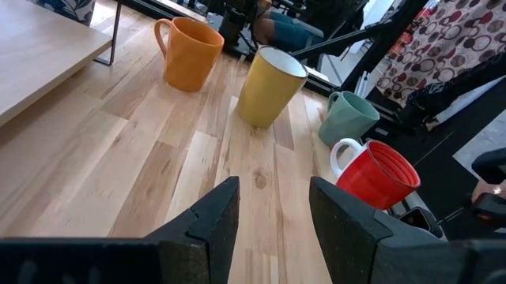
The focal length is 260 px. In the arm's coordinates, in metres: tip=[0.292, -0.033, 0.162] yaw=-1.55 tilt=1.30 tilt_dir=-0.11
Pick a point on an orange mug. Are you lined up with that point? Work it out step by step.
Orange mug: pixel (192, 50)
Going straight down, the gripper lands: below the picture
Offset right in the picture ≈ -0.080 m
Offset up in the picture ≈ 0.329 m
Picture right, in the arm's axes = (cos(yaw), sin(yaw)) = (cos(-1.55), sin(-1.55)) = (0.021, -1.000)
Picture up, in the arm's axes = (-sin(yaw), cos(yaw)) = (1.000, 0.021)
Move = offset right × picture right + offset up × picture up = -0.080 × (0.021, -1.000) + 0.329 × (1.000, 0.021) = (0.327, 0.087) m
New position = tip + move = (0.292, -0.033) + (0.327, 0.087) = (0.619, 0.054) m
Length of the move = √(0.327² + 0.087²) = 0.338 m
Lined up (within 0.02 m)? 0.338 ≥ 0.02, so no
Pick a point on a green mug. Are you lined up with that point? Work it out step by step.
Green mug: pixel (353, 115)
Going straight down, the gripper lands: below the picture
Offset right in the picture ≈ 0.226 m
Offset up in the picture ≈ 0.337 m
Picture right, in the arm's axes = (cos(yaw), sin(yaw)) = (cos(-1.55), sin(-1.55)) = (0.021, -1.000)
Picture up, in the arm's axes = (-sin(yaw), cos(yaw)) = (1.000, 0.021)
Move = offset right × picture right + offset up × picture up = 0.226 × (0.021, -1.000) + 0.337 × (1.000, 0.021) = (0.342, -0.219) m
New position = tip + move = (0.292, -0.033) + (0.342, -0.219) = (0.634, -0.252) m
Length of the move = √(0.342² + (-0.219)²) = 0.406 m
Lined up (within 0.02 m)? 0.406 ≥ 0.02, so no
